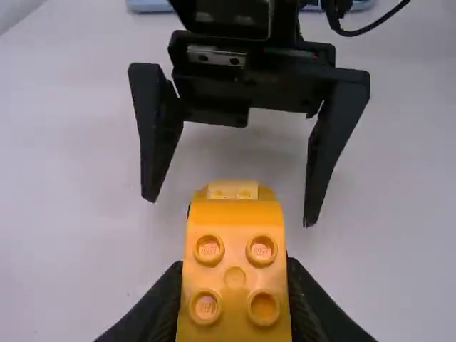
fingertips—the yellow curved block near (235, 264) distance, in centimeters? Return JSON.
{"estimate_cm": 0.9}

